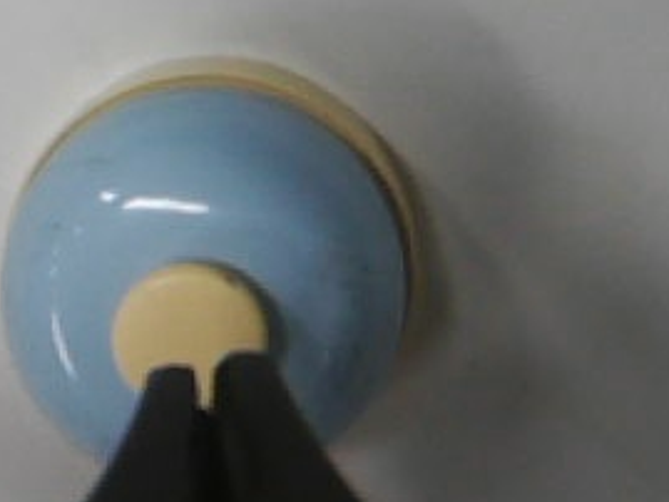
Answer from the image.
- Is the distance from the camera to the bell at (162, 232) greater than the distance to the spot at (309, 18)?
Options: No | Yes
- No
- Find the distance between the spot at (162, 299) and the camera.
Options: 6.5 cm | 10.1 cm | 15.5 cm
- 15.5 cm
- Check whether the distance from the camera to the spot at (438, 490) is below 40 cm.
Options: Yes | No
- Yes
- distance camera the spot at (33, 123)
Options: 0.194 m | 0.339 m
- 0.194 m
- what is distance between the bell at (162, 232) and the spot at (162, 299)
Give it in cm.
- 0.9 cm.
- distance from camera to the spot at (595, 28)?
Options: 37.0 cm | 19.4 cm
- 19.4 cm
